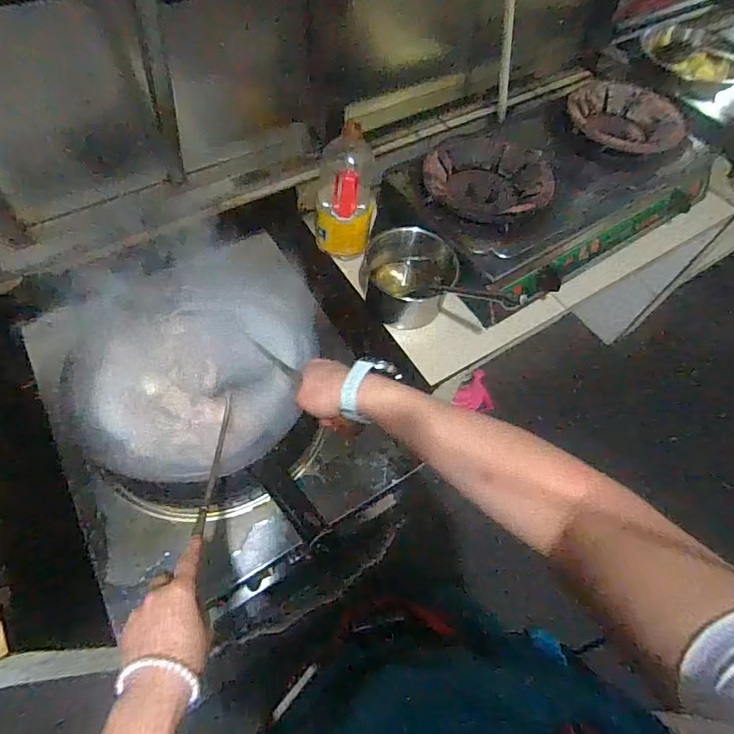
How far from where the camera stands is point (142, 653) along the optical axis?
0.382 m

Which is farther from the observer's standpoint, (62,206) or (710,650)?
(62,206)

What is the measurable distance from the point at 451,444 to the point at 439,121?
966mm

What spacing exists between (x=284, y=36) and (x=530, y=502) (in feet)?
3.178

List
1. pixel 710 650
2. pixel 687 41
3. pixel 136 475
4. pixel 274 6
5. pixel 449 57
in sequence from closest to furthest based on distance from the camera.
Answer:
1. pixel 710 650
2. pixel 136 475
3. pixel 274 6
4. pixel 449 57
5. pixel 687 41

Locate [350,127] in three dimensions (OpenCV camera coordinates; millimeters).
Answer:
(-27, -411, 779)

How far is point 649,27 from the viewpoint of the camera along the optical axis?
1.184 m

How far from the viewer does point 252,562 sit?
0.693 m

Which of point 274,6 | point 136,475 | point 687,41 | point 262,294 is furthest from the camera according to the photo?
point 687,41

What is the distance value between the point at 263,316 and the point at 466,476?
44.8cm

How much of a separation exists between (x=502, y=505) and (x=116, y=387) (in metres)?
0.565

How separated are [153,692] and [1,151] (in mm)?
867

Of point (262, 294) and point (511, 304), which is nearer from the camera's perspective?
point (262, 294)

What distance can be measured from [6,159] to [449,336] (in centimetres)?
86.1

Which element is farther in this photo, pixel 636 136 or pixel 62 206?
pixel 636 136

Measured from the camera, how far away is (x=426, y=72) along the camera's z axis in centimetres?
99.9

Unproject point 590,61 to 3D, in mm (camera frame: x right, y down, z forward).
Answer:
(599, -819, 1232)

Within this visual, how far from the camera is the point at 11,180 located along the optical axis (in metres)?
0.785

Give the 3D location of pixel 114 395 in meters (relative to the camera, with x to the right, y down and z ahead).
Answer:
(-0.370, 0.041, 0.671)

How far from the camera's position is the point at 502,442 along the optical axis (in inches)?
14.83

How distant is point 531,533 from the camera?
0.363 m

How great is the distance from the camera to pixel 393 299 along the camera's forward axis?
36.46 inches

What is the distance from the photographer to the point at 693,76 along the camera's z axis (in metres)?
1.171
